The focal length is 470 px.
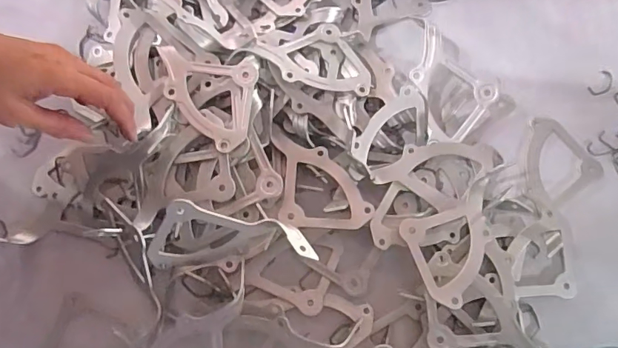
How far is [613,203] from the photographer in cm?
49.4

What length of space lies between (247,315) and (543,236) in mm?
307

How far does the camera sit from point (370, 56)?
1.686 feet

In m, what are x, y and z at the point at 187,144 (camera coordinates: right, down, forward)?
(-0.117, -0.029, 0.453)

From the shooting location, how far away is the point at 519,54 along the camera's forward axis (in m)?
0.52

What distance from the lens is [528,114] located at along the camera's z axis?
1.687 feet

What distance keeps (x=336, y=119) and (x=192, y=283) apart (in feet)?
0.71

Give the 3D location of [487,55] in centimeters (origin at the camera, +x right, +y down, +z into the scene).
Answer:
(19.8, -13.1, 52.3)

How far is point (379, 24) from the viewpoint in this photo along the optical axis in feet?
1.73

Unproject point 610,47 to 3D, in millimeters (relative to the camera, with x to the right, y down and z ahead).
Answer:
(336, -141, 525)

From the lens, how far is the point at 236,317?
0.44 metres

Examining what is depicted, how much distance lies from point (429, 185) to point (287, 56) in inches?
7.64

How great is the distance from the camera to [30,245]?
1.543 feet

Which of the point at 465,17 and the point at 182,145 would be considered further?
the point at 465,17

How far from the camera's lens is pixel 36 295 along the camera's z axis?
1.535 feet

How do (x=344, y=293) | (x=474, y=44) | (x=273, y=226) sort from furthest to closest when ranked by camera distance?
(x=474, y=44), (x=344, y=293), (x=273, y=226)

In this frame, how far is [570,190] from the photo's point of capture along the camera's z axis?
494mm

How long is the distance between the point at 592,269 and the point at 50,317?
1.787 ft

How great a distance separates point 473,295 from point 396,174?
0.14 m

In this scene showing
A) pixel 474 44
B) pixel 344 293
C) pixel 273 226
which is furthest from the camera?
pixel 474 44

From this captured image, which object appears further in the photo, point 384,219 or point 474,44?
point 474,44

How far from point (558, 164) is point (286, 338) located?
1.101 feet
